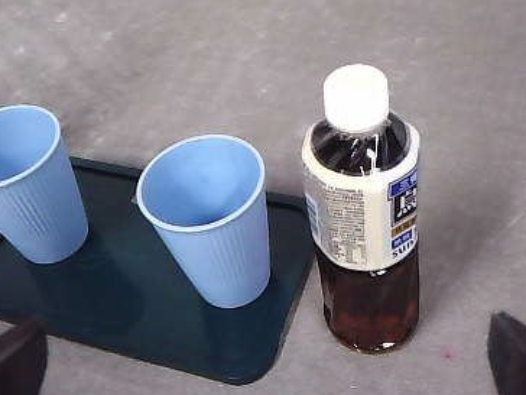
How wide is the dark bottle, for grasping purposes (mm)?

58 mm

Now determine: the tray or the dark bottle, which is farther from the camera?

the tray

